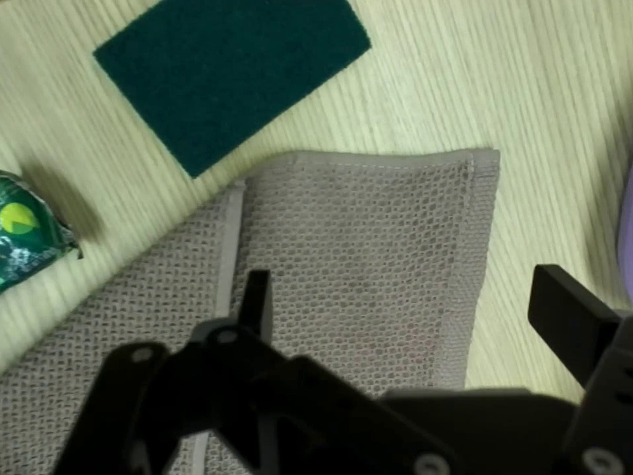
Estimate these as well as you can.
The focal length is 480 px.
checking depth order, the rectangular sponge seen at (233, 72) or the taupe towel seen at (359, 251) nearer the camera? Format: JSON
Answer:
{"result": "rectangular sponge"}
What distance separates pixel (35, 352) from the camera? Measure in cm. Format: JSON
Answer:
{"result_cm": 23.8}
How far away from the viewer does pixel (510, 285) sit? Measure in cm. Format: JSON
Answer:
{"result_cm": 29.5}
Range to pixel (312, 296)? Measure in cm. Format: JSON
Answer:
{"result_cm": 27.0}
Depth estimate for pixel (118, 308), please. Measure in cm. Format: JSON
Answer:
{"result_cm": 23.7}
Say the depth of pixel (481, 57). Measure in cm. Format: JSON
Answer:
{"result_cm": 25.8}
